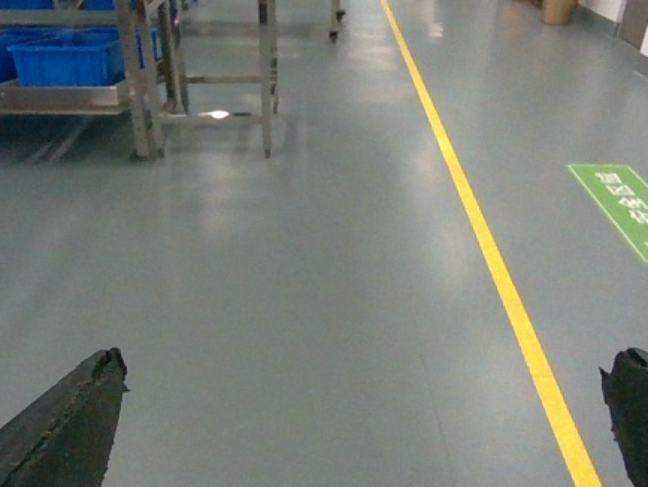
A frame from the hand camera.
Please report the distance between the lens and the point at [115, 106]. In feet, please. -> 7.5
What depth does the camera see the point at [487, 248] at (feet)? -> 6.6
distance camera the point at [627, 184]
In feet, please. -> 8.0
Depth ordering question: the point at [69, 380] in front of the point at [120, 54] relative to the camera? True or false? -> True
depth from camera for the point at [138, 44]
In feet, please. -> 8.0
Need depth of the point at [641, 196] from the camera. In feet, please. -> 7.7
